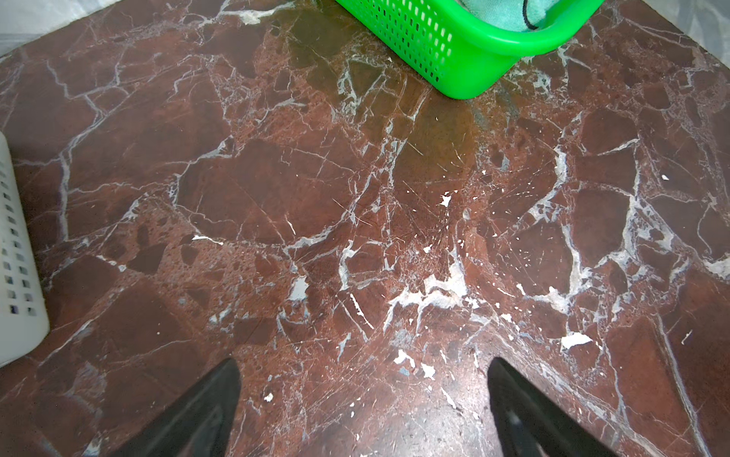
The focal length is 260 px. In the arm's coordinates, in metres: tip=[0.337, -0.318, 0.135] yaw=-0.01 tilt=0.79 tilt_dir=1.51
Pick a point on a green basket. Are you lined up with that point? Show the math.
Green basket: at (462, 53)
Going straight down, the gripper lands at: (352, 345)
Gap right in the picture ≈ 0.089 m
Gap up in the picture ≈ 0.218 m
Picture right, in the arm's axes = (cos(yaw), sin(yaw)) = (cos(-0.01), sin(-0.01)) = (1.000, -0.010)
Picture up, in the arm's axes = (-sin(yaw), cos(yaw)) = (0.010, 1.000)
Move = gap right × picture right + gap up × picture up = 0.089 × (1.000, -0.010) + 0.218 × (0.010, 1.000) = (0.091, 0.217) m
Goal = tip + move = (0.337, -0.318) + (0.091, 0.217) = (0.428, -0.101) m
Length of the move = √(0.091² + 0.217²) = 0.235 m
Lined up (within 0.02 m)? 0.235 ≥ 0.02, so no
